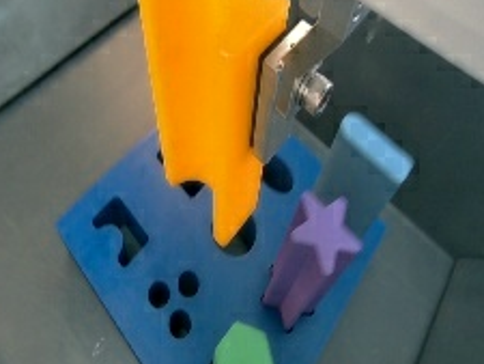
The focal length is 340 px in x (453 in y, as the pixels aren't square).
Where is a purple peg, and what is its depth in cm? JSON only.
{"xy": [319, 246], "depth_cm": 20.7}
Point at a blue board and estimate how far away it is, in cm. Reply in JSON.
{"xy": [173, 334], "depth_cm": 30.2}
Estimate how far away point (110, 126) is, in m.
0.428
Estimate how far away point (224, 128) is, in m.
0.124
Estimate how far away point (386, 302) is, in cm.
34.6
